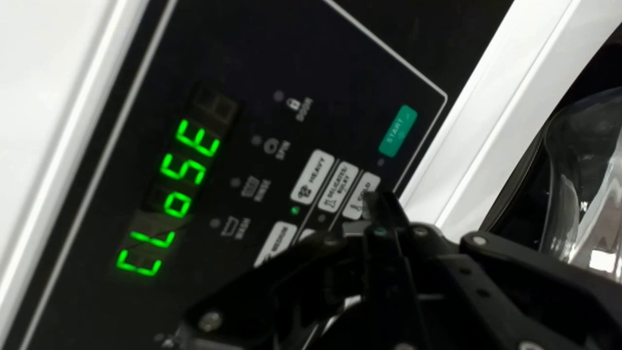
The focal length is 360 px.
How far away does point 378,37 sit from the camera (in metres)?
0.14

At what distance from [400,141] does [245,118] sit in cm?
7.6

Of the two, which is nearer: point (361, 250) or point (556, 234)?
point (361, 250)

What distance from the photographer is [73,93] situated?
3.85 inches

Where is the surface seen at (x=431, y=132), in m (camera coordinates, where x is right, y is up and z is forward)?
(0.057, 0.021, 0.173)

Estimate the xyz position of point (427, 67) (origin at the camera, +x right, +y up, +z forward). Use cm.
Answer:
(4.9, 4.7, 15.5)

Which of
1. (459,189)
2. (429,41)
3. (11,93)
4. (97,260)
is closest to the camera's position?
(11,93)

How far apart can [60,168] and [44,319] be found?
2.13 inches

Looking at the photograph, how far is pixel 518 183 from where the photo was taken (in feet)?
1.99

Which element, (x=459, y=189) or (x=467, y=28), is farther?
(x=459, y=189)

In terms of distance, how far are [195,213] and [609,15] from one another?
27.5 centimetres

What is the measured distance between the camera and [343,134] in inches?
5.79

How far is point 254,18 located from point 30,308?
11.7 centimetres

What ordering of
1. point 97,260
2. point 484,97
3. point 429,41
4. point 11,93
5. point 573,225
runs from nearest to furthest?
1. point 11,93
2. point 97,260
3. point 429,41
4. point 484,97
5. point 573,225

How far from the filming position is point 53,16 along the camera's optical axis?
0.295 ft

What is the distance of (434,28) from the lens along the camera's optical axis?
5.82 inches

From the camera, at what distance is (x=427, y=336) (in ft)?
0.24

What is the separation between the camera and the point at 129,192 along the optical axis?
0.379 ft

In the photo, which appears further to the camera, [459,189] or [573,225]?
[573,225]

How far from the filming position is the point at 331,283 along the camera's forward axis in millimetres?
122

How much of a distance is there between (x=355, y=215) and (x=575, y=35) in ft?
0.56

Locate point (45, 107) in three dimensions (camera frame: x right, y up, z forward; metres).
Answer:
(-0.072, 0.018, 0.096)
